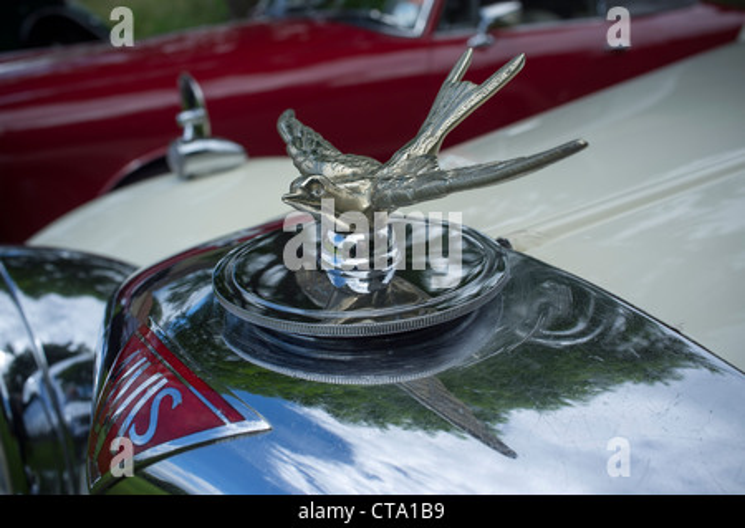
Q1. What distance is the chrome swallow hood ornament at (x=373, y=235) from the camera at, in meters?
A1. 0.449 meters

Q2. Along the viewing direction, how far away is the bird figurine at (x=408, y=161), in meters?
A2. 0.457 meters

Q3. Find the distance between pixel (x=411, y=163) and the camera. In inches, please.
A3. 17.9 inches

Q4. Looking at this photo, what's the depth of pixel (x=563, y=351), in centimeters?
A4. 43.0 centimeters

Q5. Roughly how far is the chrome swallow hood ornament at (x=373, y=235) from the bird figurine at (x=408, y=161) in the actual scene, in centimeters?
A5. 3.1 centimeters

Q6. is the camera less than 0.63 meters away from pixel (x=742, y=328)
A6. yep

